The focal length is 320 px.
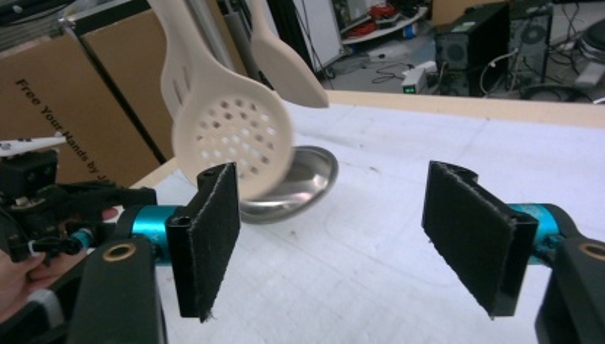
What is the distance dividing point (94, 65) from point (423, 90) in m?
1.73

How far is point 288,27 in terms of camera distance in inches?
54.59

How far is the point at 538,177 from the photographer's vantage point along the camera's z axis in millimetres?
270

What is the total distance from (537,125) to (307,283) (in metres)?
0.28

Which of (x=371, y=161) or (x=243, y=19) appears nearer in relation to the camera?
(x=371, y=161)

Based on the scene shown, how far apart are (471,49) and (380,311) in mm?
1557

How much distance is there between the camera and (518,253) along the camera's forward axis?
67mm

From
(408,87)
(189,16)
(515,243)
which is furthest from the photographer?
(408,87)

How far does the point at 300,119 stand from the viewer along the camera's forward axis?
0.53m

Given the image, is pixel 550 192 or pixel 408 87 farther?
pixel 408 87

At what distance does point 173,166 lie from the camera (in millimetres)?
603

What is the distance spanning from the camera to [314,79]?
1.154 ft

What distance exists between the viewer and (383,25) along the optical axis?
8.951 ft

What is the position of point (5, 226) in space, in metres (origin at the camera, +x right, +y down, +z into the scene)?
(-0.246, 0.045, 0.259)

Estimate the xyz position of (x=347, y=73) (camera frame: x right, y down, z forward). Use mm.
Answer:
(352, -778, 2522)

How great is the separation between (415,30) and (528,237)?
3.11 m

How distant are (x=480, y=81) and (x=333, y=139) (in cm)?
143.4

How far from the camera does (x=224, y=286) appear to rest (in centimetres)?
29.6

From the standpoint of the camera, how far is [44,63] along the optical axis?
1472 mm

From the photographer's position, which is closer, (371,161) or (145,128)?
(371,161)

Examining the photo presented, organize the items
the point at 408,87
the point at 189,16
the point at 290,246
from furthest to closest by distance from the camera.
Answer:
the point at 408,87 → the point at 290,246 → the point at 189,16

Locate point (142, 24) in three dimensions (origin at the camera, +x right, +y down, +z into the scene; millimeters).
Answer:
(-859, -792, 1683)

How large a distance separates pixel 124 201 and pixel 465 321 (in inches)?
12.79
